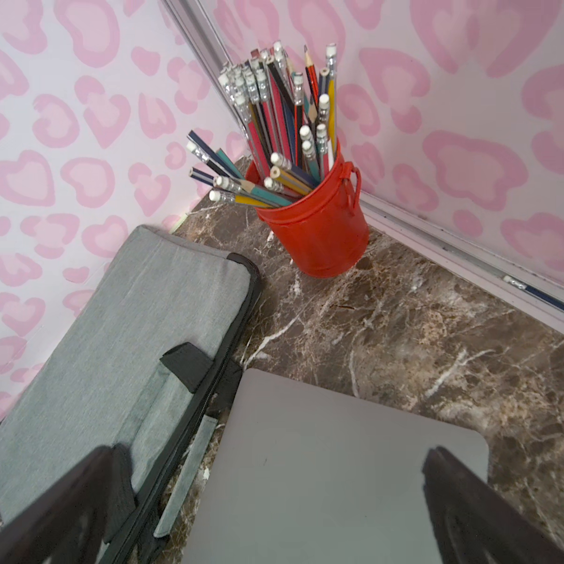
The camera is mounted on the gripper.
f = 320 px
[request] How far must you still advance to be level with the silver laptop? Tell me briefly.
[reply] 0.095 m in the pointing direction.
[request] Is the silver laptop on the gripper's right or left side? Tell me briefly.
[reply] Easy: right.
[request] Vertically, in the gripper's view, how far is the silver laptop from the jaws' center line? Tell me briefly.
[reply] Just 0.166 m down.
